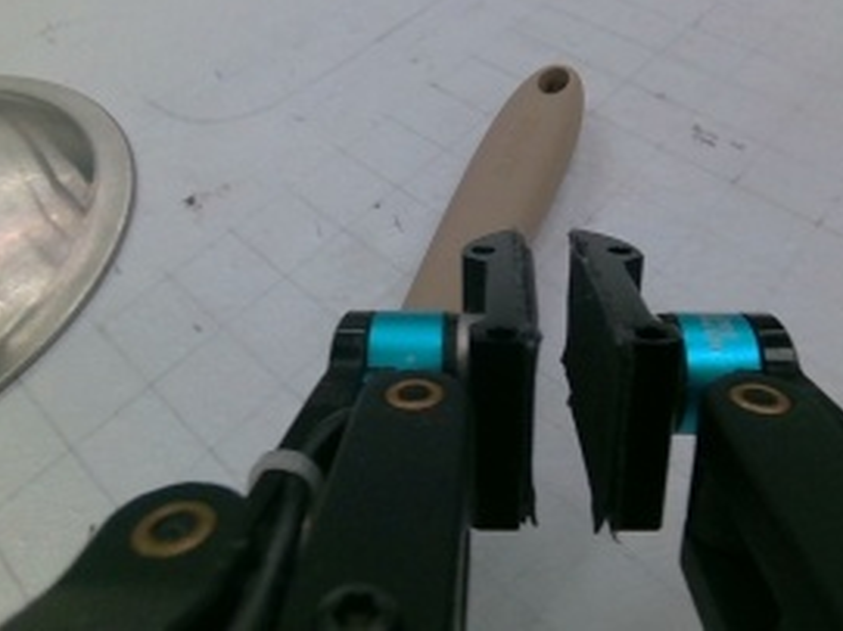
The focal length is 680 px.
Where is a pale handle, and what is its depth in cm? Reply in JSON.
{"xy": [508, 184], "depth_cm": 16.6}
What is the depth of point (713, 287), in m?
0.162
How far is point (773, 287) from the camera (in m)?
0.161
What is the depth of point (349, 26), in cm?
23.9
